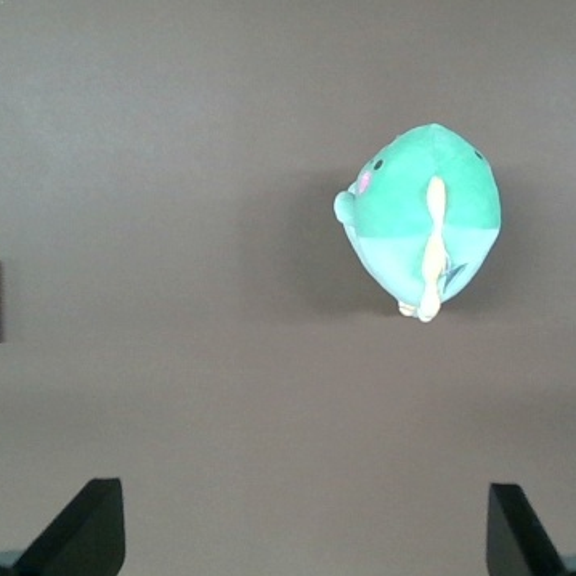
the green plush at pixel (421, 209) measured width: 11.6cm
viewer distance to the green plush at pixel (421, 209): 41.0cm
